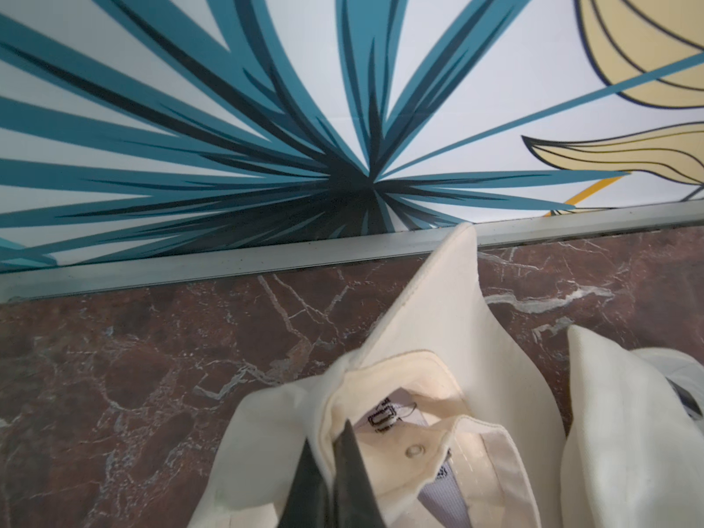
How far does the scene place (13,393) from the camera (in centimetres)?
16.7

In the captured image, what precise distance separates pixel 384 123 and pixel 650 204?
310 mm

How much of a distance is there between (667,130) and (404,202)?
181 mm

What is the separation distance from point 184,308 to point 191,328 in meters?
0.015

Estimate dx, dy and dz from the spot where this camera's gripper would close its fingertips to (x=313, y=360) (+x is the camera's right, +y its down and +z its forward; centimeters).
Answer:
(-2.0, 1.2, 10.7)

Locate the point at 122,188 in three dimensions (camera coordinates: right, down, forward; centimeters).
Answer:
(-13.0, -4.0, 15.8)

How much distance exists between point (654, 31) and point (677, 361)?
191 millimetres

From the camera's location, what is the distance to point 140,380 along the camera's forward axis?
0.181m

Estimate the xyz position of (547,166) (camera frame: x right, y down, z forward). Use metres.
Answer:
(0.141, -0.067, 0.227)

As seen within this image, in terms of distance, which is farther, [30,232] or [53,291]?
[53,291]

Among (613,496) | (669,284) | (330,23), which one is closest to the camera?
(330,23)

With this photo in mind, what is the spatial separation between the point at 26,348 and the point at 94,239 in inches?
3.02

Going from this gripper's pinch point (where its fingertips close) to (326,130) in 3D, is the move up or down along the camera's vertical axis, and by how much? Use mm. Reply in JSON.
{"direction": "up", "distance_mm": 115}

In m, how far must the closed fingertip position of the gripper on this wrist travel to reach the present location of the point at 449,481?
0.124

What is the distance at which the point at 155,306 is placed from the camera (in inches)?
7.84

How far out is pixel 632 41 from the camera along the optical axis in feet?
0.486

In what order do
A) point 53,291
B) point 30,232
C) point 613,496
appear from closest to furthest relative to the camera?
point 613,496 → point 30,232 → point 53,291

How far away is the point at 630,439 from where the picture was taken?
162 mm

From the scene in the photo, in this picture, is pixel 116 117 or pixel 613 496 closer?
pixel 116 117

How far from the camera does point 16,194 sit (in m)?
0.146

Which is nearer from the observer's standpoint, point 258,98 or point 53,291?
point 258,98

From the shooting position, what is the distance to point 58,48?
0.096 metres

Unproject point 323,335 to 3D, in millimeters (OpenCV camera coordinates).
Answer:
(-21, 47, 211)

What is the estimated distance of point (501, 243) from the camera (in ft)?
0.859

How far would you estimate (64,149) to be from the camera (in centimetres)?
12.9

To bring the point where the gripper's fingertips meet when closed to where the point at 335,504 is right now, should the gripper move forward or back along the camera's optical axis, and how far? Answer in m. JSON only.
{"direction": "back", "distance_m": 0.032}

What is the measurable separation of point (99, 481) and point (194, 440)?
0.054m
